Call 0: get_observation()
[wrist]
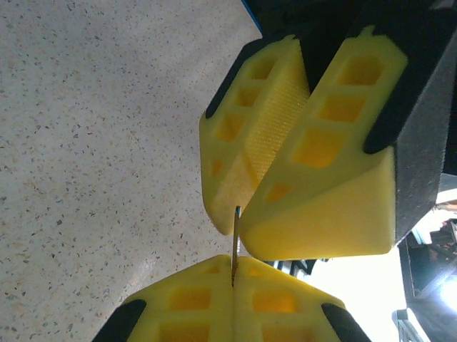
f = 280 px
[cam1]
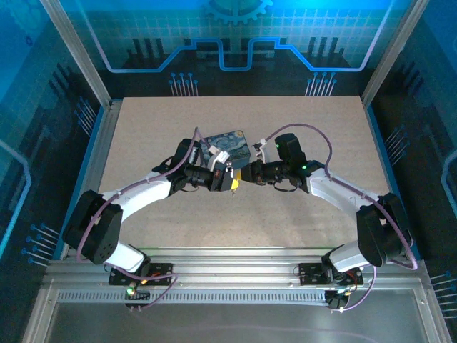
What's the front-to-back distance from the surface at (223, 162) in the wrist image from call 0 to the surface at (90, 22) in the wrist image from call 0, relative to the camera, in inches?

7.4 in

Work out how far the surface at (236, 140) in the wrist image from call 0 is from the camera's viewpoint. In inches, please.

3.3 in

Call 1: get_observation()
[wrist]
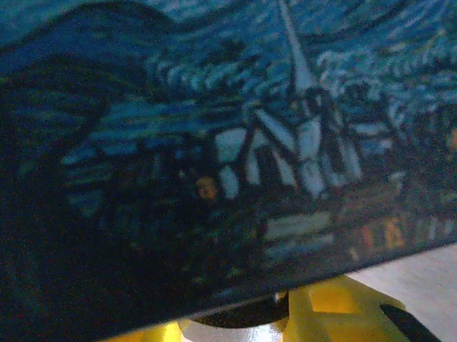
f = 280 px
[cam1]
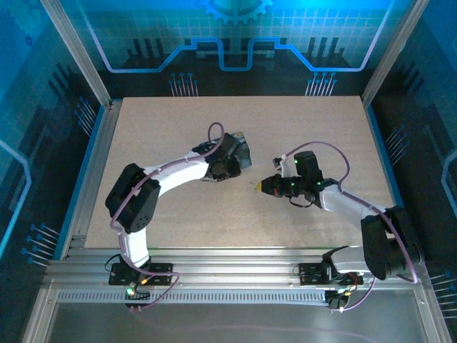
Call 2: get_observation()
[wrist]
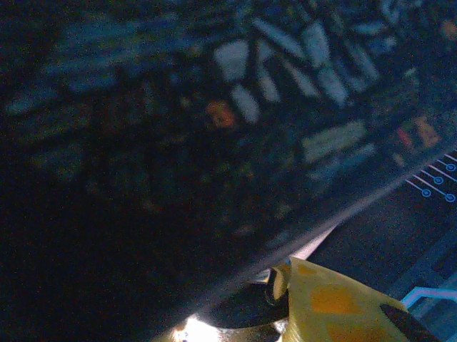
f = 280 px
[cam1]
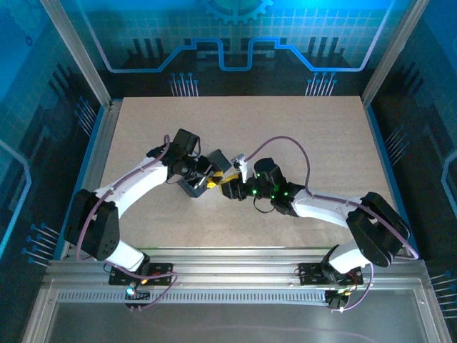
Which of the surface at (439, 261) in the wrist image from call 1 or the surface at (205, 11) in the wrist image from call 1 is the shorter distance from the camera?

the surface at (205, 11) in the wrist image from call 1

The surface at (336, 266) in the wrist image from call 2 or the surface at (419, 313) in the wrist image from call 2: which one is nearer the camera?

the surface at (419, 313) in the wrist image from call 2

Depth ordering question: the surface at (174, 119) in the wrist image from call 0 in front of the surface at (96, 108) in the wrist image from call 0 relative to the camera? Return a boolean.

false

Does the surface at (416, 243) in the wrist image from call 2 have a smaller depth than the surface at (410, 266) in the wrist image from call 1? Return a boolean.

false

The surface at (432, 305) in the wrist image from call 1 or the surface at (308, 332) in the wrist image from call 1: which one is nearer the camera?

the surface at (308, 332) in the wrist image from call 1

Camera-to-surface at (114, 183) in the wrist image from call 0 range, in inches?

9.4 in

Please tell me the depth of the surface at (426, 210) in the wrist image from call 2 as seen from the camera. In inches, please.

24.2 in

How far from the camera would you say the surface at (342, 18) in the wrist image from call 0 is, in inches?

3.7 in

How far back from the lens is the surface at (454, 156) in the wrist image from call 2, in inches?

24.0 in

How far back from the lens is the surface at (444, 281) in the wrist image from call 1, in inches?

8.7 in

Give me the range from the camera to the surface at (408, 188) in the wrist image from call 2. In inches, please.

25.5 in

